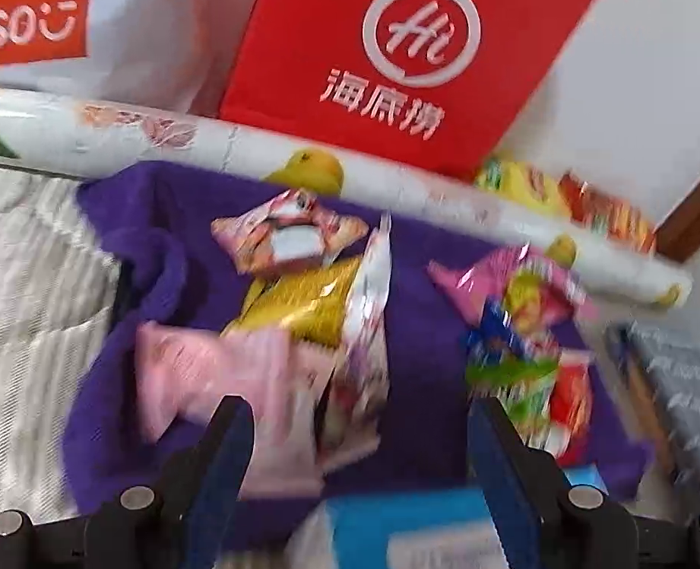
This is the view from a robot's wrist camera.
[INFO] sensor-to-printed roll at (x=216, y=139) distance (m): 0.277
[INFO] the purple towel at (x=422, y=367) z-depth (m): 0.292
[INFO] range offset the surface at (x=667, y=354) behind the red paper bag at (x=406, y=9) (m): 0.124
